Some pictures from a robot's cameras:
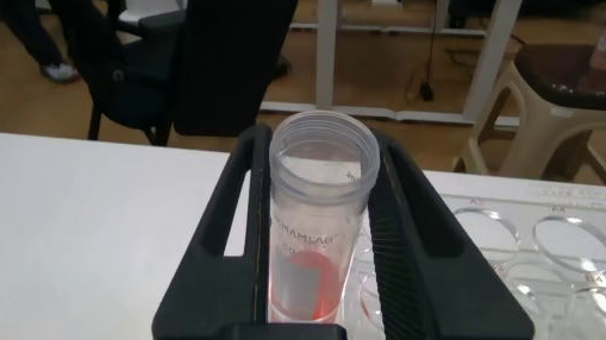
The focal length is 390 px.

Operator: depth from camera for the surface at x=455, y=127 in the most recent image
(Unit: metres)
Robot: 1.57m.
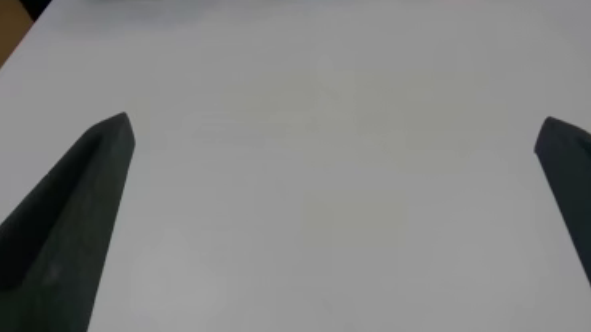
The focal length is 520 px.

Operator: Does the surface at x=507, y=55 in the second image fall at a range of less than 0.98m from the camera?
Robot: yep
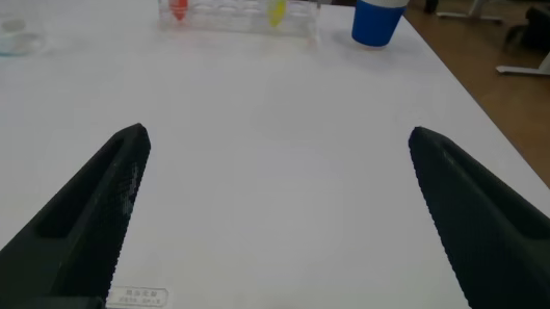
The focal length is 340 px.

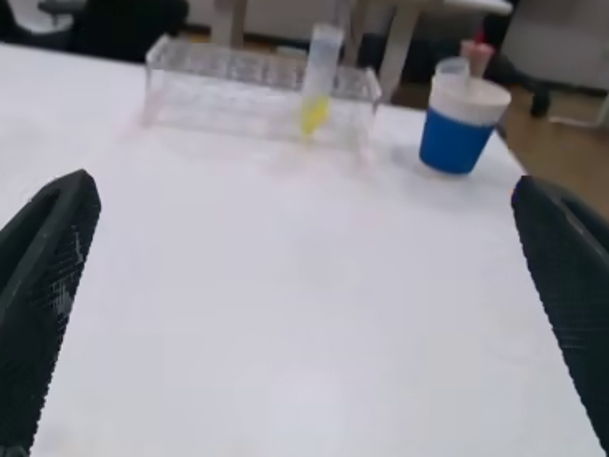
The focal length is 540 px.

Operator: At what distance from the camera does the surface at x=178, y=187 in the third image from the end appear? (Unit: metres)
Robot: Around 0.31m.
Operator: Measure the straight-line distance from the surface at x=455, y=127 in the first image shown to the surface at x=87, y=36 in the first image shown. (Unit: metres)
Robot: The distance is about 1.34m.
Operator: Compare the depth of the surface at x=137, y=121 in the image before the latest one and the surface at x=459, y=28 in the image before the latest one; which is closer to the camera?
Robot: The surface at x=137, y=121 in the image before the latest one is closer.
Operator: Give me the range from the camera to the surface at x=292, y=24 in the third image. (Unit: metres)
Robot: Close to 0.52m.
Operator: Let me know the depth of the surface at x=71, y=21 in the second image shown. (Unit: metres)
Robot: 0.47m or so.
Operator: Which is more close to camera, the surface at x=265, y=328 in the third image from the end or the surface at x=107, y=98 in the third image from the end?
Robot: That's the surface at x=265, y=328 in the third image from the end.
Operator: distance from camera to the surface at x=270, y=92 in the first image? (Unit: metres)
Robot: The depth is 1.79m.
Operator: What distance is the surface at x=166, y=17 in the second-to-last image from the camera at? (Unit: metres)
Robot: Approximately 0.50m.
